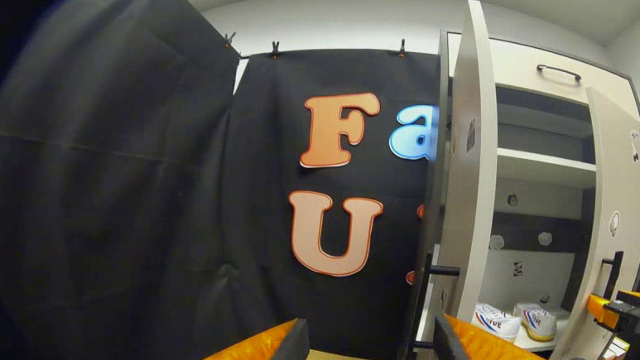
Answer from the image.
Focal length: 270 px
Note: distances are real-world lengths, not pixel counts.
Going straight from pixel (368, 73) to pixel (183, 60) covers 63.7 cm.
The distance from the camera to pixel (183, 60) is 64.0 cm.
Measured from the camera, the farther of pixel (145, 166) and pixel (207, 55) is pixel (207, 55).
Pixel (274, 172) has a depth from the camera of 93.8 cm.
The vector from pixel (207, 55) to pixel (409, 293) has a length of 114.1 cm.
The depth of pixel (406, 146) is 82.3 cm.
